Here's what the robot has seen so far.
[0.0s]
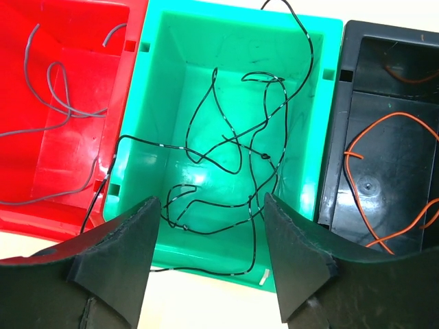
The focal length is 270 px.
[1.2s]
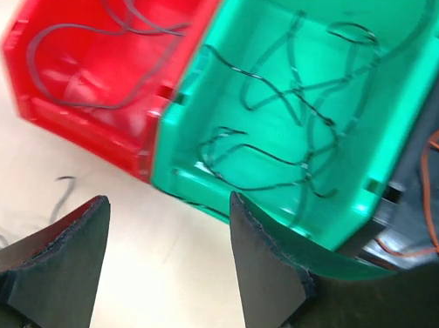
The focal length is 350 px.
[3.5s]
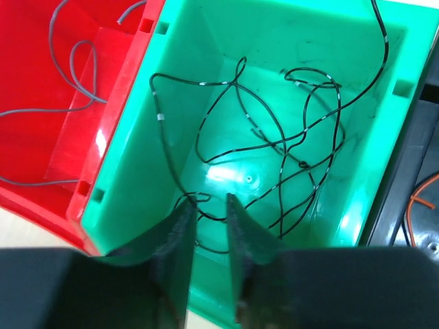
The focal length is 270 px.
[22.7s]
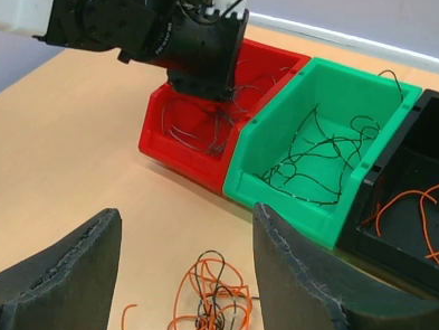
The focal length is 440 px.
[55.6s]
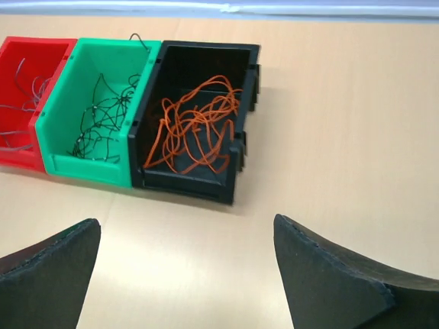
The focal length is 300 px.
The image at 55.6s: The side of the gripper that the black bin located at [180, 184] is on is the left.
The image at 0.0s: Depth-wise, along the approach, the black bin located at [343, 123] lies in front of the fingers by four centimetres.
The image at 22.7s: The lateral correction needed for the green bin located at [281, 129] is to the right.
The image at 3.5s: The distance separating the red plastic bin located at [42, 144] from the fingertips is seventeen centimetres.
